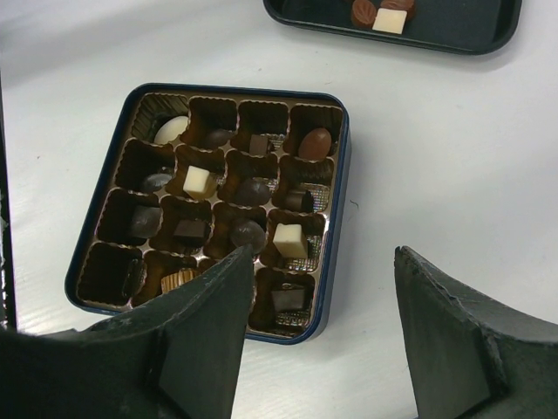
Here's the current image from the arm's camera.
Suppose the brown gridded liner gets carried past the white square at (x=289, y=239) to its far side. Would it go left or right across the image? Right.
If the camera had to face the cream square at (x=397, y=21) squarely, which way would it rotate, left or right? Right.
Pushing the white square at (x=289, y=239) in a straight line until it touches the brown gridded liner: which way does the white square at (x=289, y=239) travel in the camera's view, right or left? Left.
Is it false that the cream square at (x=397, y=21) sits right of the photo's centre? No.
